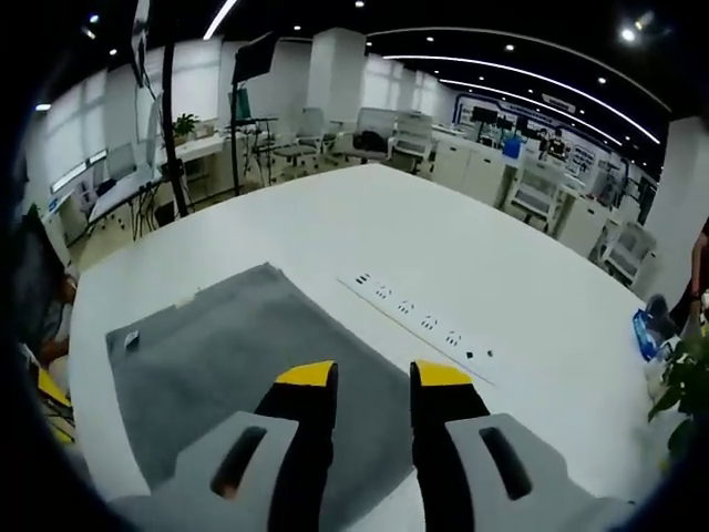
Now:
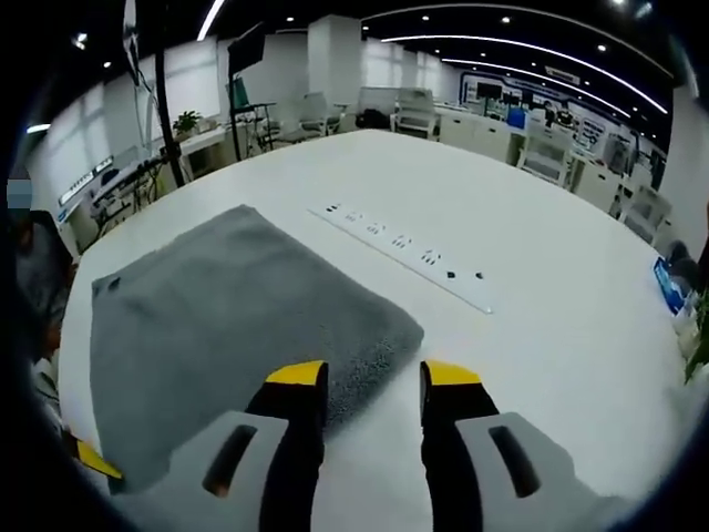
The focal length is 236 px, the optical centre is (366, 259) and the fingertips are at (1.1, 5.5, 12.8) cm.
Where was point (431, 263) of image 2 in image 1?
[454, 344]
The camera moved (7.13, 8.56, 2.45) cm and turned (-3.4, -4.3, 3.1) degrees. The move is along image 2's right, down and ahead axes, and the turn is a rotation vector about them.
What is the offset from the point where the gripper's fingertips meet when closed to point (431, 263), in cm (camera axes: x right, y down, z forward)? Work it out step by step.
Same point in image 1: (454, 344)
Lens distortion: too large to triangulate
Estimated depth ≈ 26.0 cm
Right of the camera ≈ 7.4 cm
Down from the camera ≈ 0.4 cm
From the fingertips = (right, down, depth) − fingertips = (7.4, 0.4, 26.0) − (1.1, 5.5, 12.8) = (6.3, -5.1, 13.2) cm
Would the fingertips close on that exact spot? no
